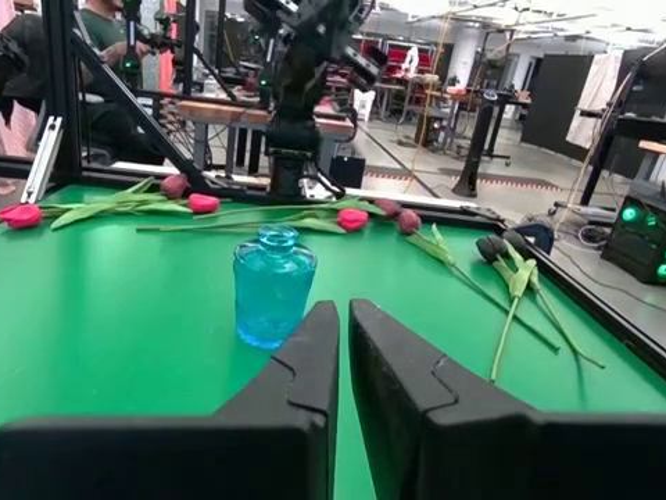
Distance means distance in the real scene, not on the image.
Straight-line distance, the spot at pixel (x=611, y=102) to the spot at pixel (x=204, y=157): 352.9 cm.
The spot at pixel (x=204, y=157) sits 209.5 cm from the camera.
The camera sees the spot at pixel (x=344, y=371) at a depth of 37.7 cm.
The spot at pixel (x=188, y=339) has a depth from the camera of 38.0 cm.
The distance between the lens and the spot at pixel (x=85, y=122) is 72.2 cm.
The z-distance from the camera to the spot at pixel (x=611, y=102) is 391.4 cm.
